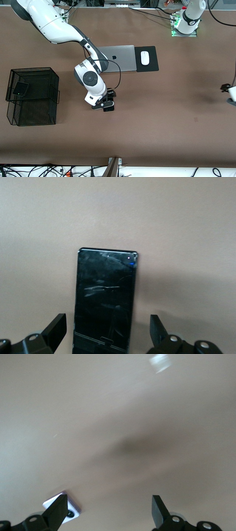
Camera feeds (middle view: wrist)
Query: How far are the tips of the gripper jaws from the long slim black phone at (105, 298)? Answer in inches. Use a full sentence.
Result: The gap from the gripper tips to the long slim black phone at (105, 298) is around 0.9 inches.
